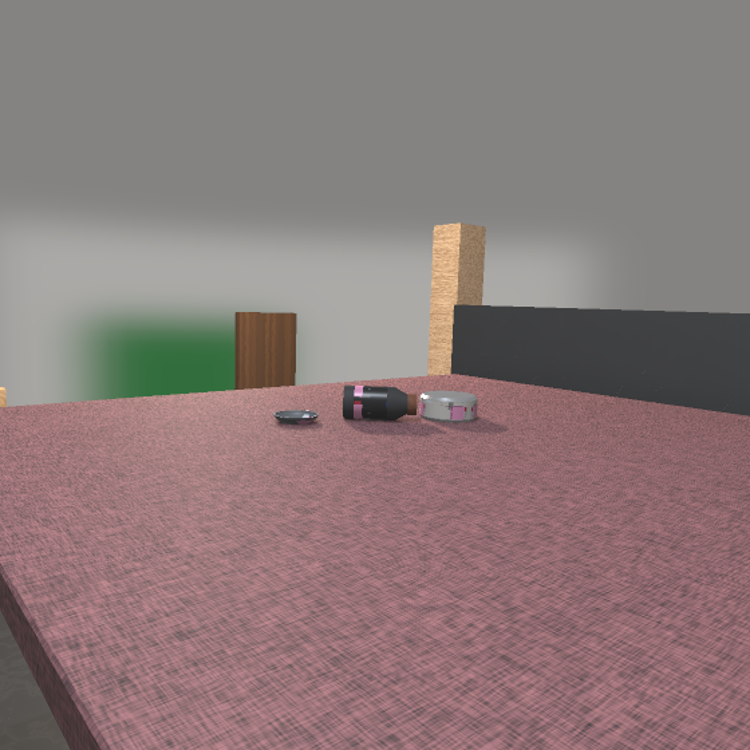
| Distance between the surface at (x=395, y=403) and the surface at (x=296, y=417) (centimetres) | 14.1 |
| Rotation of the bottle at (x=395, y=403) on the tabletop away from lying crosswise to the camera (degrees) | 3 |
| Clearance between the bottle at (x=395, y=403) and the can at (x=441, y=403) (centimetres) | 1.2 |
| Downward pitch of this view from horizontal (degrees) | 7 |
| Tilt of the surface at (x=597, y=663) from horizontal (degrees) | 0 |
